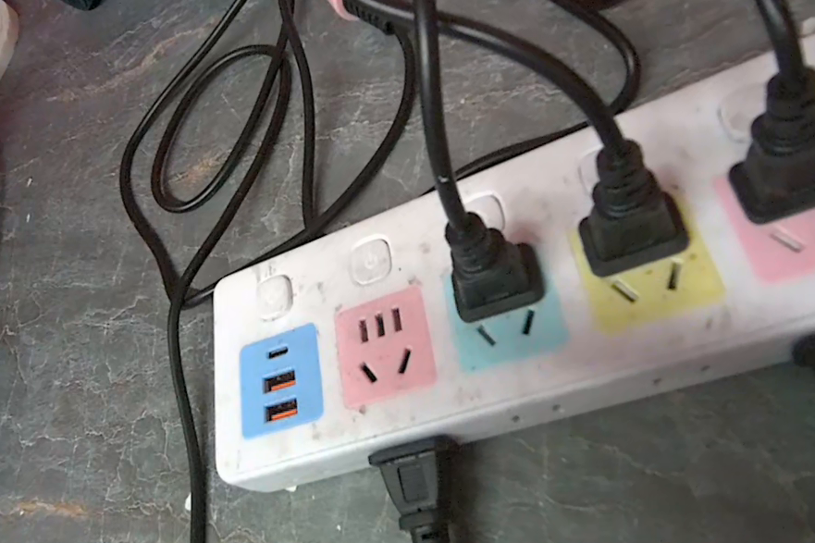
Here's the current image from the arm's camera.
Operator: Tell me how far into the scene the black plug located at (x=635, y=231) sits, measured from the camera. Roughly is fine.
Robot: The black plug located at (x=635, y=231) sits about 0.17 metres away.
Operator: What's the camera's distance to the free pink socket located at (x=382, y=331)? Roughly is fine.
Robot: Roughly 0.21 metres.
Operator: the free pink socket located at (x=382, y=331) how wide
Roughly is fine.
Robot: 0.03 metres wide.
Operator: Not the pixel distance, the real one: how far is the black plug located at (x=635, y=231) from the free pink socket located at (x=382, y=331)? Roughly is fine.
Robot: Close to 0.09 metres.
